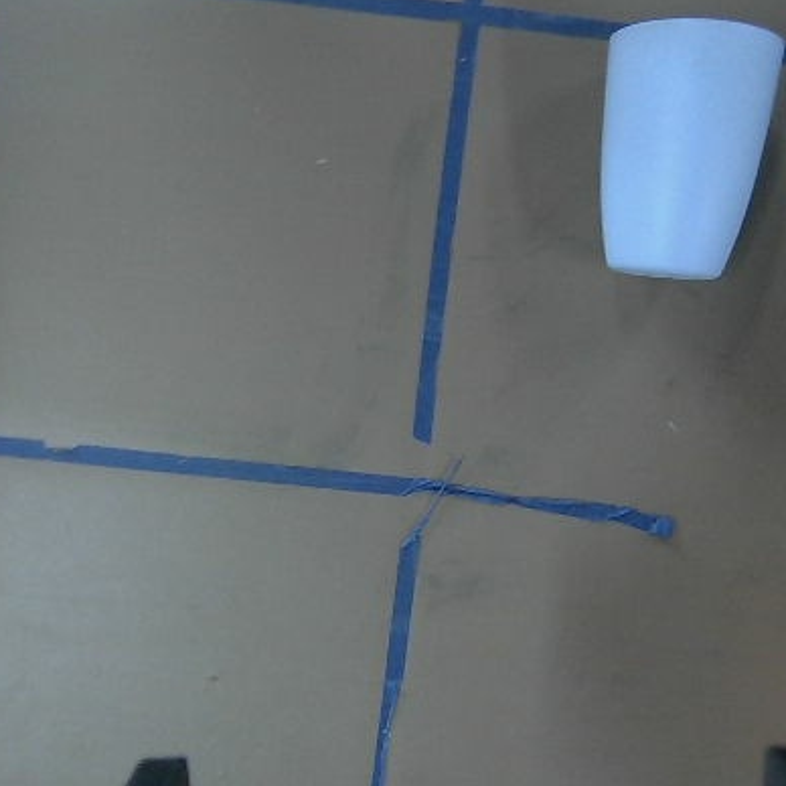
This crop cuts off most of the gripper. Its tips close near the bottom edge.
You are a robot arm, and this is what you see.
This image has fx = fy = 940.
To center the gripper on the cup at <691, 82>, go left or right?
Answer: Right
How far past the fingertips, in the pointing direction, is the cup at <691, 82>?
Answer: 0.275 meters
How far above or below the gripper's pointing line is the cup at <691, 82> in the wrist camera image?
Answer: 0.186 meters up
